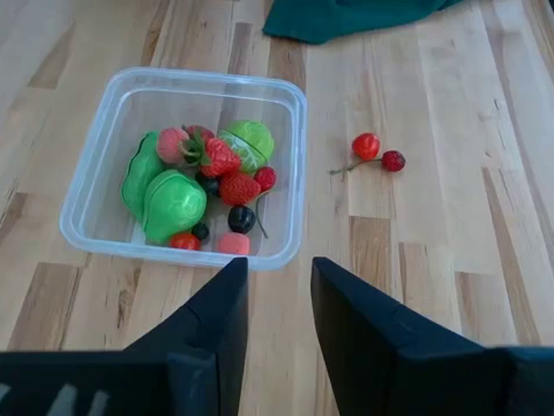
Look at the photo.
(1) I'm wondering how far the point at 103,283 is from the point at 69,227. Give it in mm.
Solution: 59 millimeters
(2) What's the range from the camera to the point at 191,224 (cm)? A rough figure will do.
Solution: 31 centimeters
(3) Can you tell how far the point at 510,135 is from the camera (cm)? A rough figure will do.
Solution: 42 centimeters
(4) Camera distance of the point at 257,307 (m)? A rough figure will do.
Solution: 0.31 meters
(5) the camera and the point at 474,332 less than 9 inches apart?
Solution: Nope
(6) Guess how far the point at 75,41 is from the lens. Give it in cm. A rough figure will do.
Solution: 43 centimeters
